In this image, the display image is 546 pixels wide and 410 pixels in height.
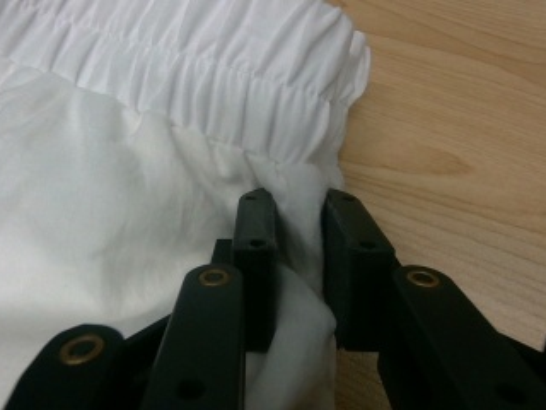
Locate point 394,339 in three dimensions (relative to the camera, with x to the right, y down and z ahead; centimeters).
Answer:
(2.2, 2.5, 6.9)

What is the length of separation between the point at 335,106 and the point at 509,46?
95 mm

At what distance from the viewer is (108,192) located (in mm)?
101

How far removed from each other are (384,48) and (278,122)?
7.6 cm

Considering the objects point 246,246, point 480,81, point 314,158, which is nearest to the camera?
point 246,246

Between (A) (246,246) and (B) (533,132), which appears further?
(B) (533,132)

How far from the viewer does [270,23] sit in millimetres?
108

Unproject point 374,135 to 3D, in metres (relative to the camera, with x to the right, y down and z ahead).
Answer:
(0.036, -0.024, 0.132)

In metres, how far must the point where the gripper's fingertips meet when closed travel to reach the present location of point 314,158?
0.023

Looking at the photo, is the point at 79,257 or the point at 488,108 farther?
the point at 488,108

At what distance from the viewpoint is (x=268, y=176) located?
0.101m

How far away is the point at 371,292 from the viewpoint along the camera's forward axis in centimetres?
7.4

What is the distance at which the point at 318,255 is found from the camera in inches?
3.58

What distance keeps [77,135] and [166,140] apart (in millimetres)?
30

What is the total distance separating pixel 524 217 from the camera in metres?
0.117

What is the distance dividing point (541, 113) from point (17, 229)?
175 mm

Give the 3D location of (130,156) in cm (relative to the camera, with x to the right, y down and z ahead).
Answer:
(-4.3, -1.5, 11.0)

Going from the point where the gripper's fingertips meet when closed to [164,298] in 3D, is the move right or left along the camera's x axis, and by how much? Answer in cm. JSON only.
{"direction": "left", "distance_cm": 3.2}

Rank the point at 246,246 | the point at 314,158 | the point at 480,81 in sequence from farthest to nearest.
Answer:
the point at 480,81
the point at 314,158
the point at 246,246

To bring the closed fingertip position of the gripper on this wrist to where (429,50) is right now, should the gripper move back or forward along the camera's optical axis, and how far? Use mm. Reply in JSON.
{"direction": "forward", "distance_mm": 38}

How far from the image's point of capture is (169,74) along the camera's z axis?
0.393 feet

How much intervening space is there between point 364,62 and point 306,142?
3.8 cm

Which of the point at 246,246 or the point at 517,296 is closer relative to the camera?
the point at 246,246

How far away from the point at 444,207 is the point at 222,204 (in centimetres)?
7.0

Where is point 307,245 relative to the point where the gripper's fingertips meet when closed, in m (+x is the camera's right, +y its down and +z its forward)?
(0.004, 0.003, -0.021)

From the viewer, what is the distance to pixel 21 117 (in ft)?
0.404

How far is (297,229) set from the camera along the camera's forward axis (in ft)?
0.305
